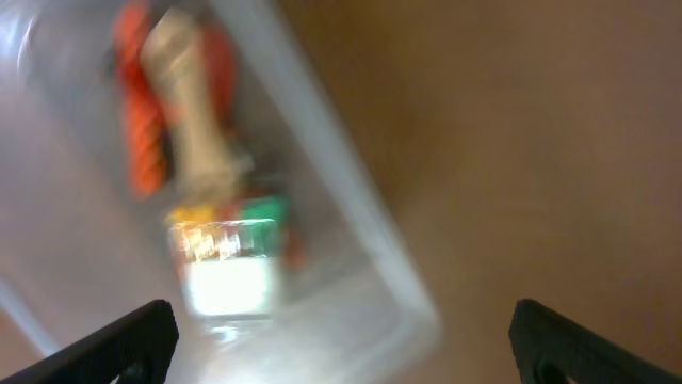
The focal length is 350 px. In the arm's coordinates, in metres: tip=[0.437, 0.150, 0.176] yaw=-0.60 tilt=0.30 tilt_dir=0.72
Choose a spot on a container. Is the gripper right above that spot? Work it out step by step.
Container: pixel (86, 266)
Going straight down, the gripper lands at: (321, 201)
Offset right in the image ≈ -0.192 m
Offset up in the image ≈ -0.053 m
Image right, in the arm's axes = (cos(yaw), sin(yaw)) = (cos(-0.60), sin(-0.60)) = (0.825, -0.565)
Image up, in the arm's axes = (-sin(yaw), cos(yaw)) = (0.565, 0.825)
Move = offset right · image right + offset up · image up = -0.192 · (0.825, -0.565) + (-0.053) · (0.565, 0.825) = (-0.188, 0.065) m
Goal = tip + move = (0.437, 0.150) + (-0.188, 0.065) = (0.249, 0.215) m
Length of the move = √((-0.188)² + 0.065²) = 0.199 m
Lined up (within 0.02 m)? 0.199 ≥ 0.02, so no
